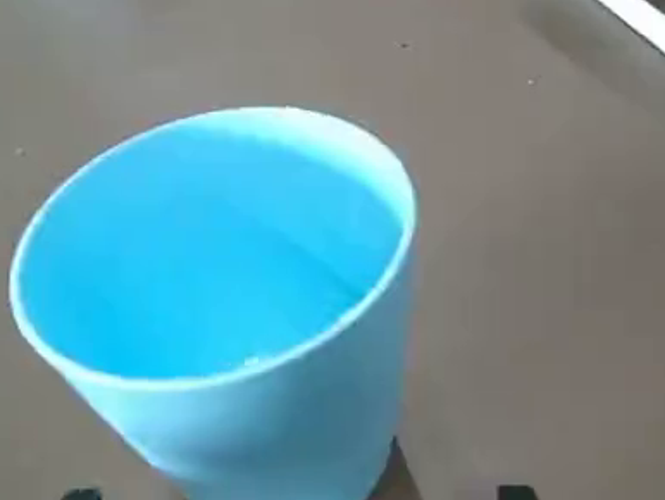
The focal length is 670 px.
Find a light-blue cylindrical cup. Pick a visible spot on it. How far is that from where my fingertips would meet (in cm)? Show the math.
Where the fingertips would meet: pixel (306, 492), depth: about 15.6 cm
Light-blue cylindrical cup: pixel (212, 280), depth: about 17.2 cm
Forward = object depth - fingertip depth = 17.2 - 15.6 = 1.6 cm
Right of the fingertips: about -2.5 cm
Down from the fingertips: about -4.9 cm
Total distance = sqrt(forward^2 + right^2 + down^2) = sqrt(1.6^2 + (-2.5)^2 + (-4.9)^2) = 5.7 cm
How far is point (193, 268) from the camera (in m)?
0.168
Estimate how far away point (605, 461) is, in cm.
16.9
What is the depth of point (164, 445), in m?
0.121
